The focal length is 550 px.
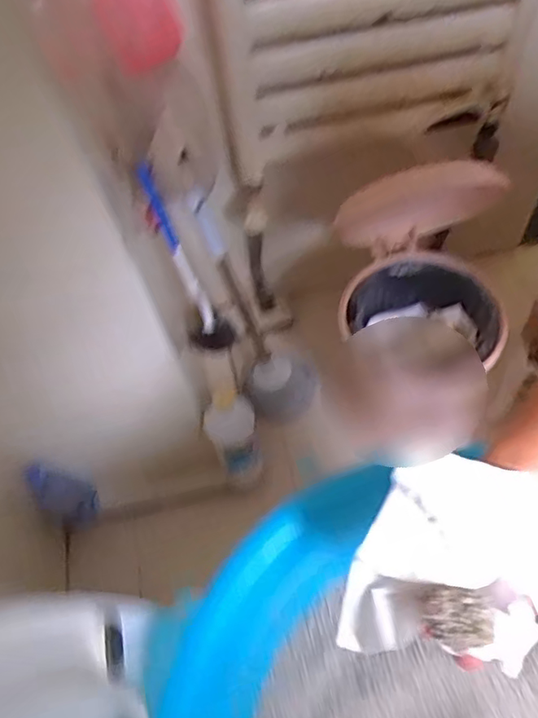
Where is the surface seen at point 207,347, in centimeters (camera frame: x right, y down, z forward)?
(-10.2, -1.8, 91.8)

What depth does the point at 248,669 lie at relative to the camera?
46.3 centimetres

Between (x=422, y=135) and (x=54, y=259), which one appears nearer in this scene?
(x=54, y=259)

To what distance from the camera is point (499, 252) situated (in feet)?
4.031

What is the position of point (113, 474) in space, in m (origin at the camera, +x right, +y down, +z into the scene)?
(-0.281, 0.210, 1.006)

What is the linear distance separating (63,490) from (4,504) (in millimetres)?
93

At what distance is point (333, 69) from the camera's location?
0.757m

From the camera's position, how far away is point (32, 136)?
1.973 ft

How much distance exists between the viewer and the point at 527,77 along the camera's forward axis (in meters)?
0.835

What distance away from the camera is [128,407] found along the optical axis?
3.211 feet

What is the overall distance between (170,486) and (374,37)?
802 mm

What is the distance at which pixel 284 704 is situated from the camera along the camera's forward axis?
18.55 inches

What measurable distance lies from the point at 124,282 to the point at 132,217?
12.0 centimetres

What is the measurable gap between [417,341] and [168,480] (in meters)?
0.542

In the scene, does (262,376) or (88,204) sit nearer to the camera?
(88,204)

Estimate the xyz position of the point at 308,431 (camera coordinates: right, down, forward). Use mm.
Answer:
(78, 140, 1061)

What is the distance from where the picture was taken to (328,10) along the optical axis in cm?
69.7

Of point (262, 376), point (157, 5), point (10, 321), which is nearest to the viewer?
point (157, 5)

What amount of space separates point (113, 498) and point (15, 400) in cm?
25.3

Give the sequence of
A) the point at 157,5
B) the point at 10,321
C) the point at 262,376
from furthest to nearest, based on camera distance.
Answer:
the point at 262,376 > the point at 10,321 > the point at 157,5

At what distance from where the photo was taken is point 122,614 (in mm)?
418

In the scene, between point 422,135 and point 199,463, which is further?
point 199,463

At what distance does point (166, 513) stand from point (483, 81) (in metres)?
0.901
